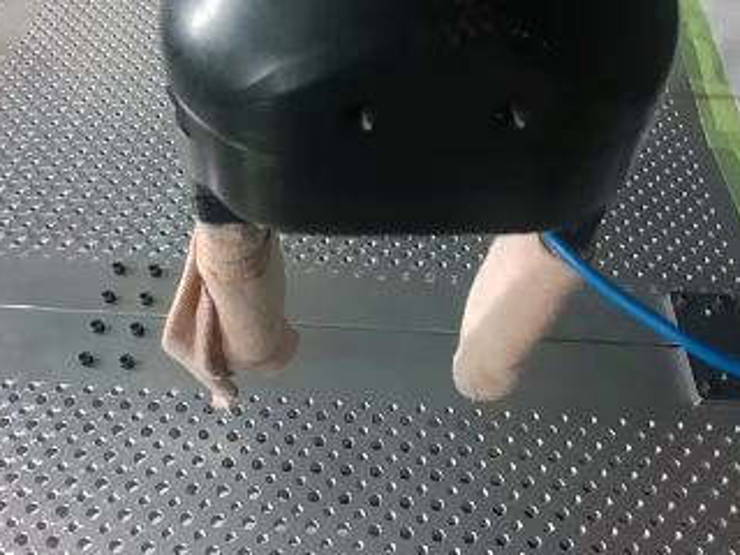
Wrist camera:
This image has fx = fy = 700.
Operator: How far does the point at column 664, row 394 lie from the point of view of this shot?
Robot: Somewhere near 0.525 meters.
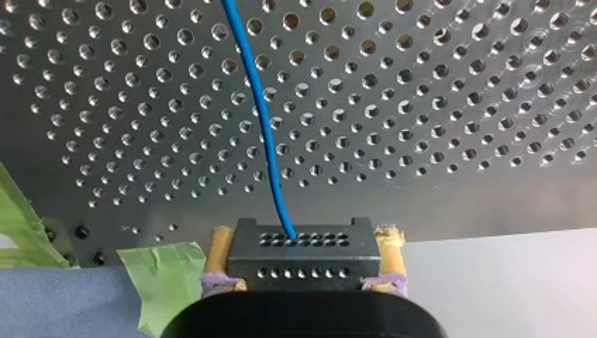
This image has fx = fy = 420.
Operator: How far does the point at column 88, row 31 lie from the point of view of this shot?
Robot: Somewhere near 0.236 meters.
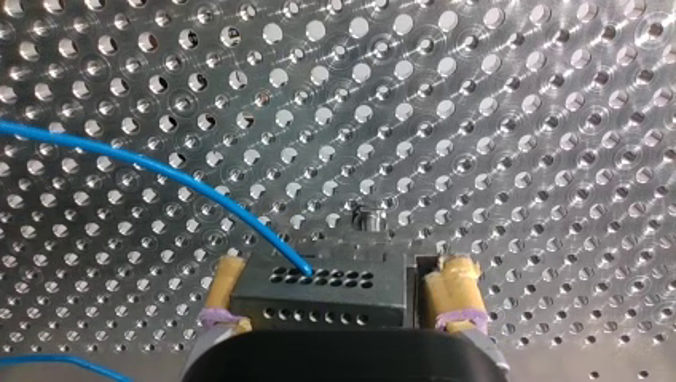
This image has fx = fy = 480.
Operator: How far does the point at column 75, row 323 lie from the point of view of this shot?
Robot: Somewhere near 0.310 meters.
